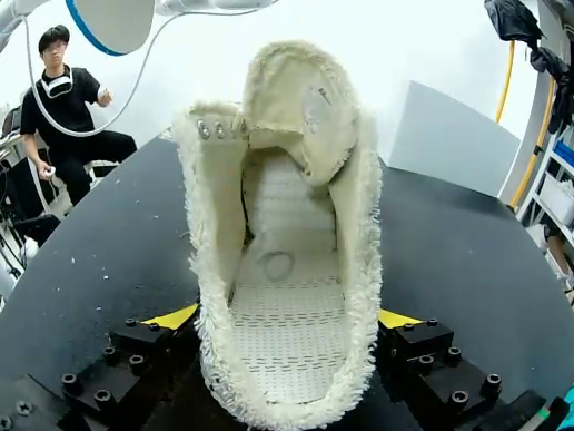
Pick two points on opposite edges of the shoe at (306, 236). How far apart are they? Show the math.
True span ≈ 7.4 cm
Edge pixels: (193, 249), (379, 228)
Apparent span = √((379 − 193)² + (249 − 228)²) = 187 px
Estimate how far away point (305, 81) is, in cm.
12.1
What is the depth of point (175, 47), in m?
1.08
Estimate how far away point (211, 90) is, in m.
1.31
